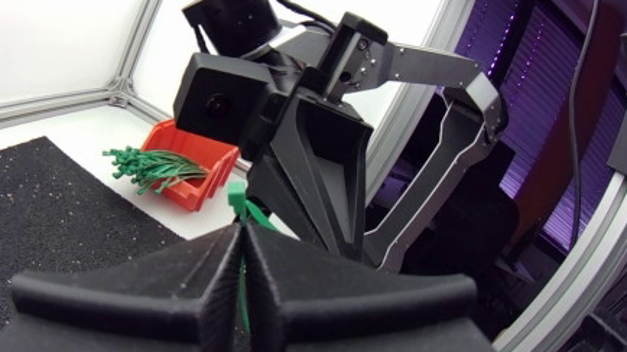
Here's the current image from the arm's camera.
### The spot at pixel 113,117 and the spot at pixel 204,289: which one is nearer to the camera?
Pretty sure it's the spot at pixel 204,289.

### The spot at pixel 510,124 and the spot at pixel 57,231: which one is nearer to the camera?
Pretty sure it's the spot at pixel 57,231.

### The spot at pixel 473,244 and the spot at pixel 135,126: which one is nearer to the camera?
Pretty sure it's the spot at pixel 135,126.

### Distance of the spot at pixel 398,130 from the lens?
The depth is 77.2 centimeters.

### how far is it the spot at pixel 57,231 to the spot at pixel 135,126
The distance is about 48.6 centimeters.

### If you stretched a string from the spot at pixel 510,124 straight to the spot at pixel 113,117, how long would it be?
I'd say 272.1 centimeters.

